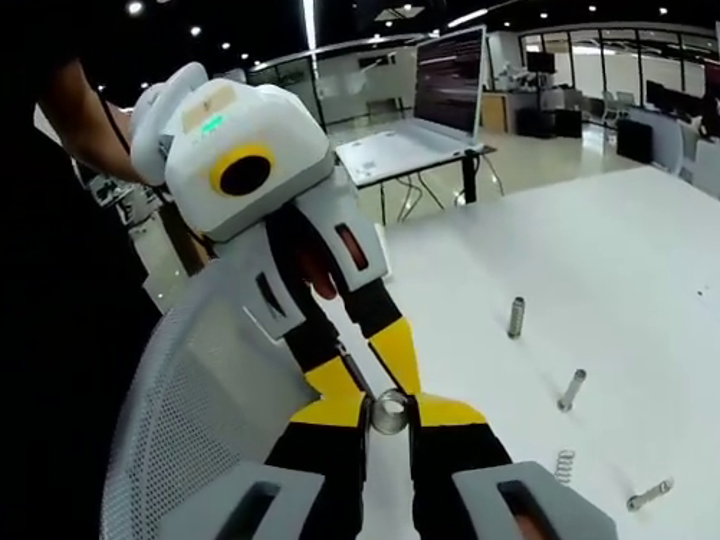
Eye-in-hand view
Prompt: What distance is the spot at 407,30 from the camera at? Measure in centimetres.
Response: 463.7

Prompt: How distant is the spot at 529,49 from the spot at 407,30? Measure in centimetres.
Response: 247.7

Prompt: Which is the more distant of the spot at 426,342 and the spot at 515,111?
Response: spot at 515,111

